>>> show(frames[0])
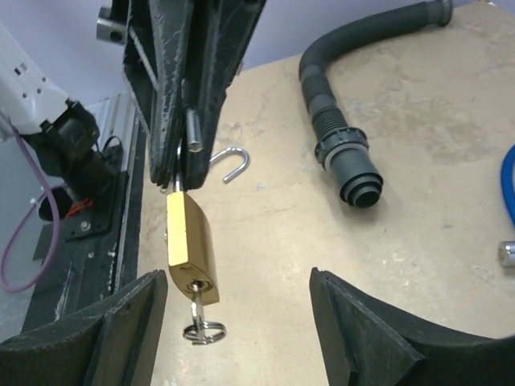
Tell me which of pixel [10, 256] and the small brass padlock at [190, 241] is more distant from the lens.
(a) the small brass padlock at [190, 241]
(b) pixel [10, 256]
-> (b) pixel [10, 256]
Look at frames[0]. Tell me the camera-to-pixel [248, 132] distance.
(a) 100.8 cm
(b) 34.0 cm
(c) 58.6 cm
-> (c) 58.6 cm
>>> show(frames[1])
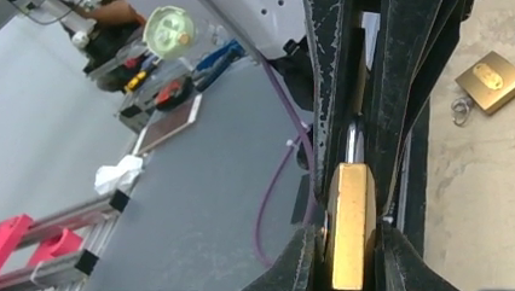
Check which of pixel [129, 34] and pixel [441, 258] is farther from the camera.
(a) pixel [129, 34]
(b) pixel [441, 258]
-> (a) pixel [129, 34]
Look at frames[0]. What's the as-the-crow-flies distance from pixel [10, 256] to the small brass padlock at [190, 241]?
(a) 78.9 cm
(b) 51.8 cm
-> (b) 51.8 cm
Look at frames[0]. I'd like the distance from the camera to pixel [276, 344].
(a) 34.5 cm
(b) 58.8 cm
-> (a) 34.5 cm
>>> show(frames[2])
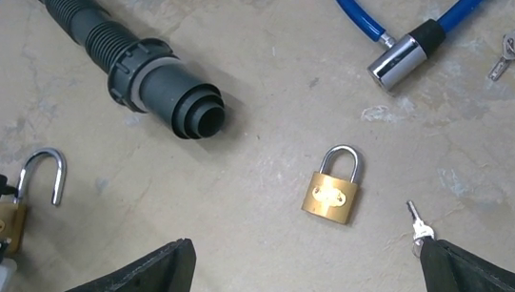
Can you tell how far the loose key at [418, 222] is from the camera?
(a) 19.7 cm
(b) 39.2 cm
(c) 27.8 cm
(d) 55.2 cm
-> (c) 27.8 cm
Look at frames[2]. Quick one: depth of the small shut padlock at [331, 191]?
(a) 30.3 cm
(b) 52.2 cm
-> (a) 30.3 cm
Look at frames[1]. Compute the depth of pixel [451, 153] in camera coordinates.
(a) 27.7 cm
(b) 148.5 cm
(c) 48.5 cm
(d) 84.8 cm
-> (c) 48.5 cm
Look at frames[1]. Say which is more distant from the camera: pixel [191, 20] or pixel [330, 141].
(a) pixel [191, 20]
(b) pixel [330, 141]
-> (a) pixel [191, 20]
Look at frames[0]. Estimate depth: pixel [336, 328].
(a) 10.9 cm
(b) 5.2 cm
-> (a) 10.9 cm
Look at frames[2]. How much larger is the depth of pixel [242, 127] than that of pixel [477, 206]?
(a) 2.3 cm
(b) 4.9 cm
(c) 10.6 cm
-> (c) 10.6 cm
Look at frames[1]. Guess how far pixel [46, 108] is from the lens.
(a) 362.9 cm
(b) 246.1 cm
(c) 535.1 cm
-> (b) 246.1 cm
